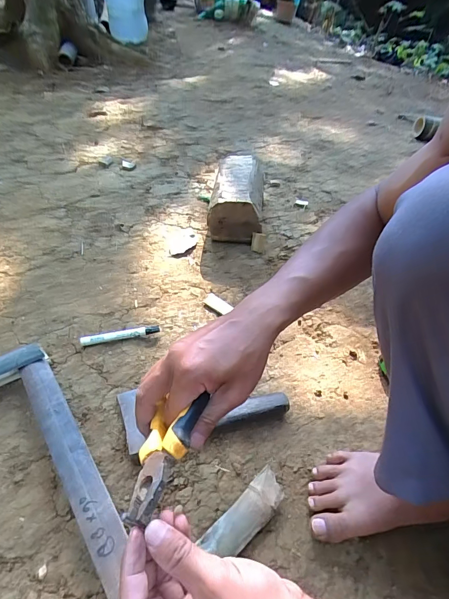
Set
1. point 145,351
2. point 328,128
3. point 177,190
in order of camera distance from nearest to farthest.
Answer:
point 145,351 < point 177,190 < point 328,128

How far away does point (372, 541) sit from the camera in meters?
0.448

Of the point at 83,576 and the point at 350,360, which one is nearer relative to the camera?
the point at 83,576

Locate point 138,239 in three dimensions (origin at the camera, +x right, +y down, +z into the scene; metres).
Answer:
(-0.221, -0.155, 0.918)

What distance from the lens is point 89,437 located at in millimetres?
542

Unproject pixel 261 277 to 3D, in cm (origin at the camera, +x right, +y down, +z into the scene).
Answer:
(8.5, -5.0, 82.5)

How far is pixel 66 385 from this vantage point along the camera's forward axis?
0.601 meters

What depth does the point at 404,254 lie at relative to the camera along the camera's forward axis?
0.240 m

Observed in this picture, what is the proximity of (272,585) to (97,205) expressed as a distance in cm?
100.9

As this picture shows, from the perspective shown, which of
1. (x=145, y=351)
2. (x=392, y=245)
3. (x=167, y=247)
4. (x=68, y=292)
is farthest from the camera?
(x=167, y=247)

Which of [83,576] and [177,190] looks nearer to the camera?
[83,576]

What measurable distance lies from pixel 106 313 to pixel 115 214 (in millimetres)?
387

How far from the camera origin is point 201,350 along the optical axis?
311 mm

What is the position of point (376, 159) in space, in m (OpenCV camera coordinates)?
(0.604, -0.554, 1.411)

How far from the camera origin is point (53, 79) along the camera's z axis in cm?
209.9

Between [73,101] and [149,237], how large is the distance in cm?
126.6

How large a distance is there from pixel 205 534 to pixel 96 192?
963 mm

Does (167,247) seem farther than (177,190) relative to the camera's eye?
No

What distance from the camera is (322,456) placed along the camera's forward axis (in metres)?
0.526

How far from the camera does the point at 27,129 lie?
4.752 feet

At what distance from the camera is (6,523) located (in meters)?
0.460

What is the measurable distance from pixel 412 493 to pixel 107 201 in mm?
1001

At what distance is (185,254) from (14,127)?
3.651 ft
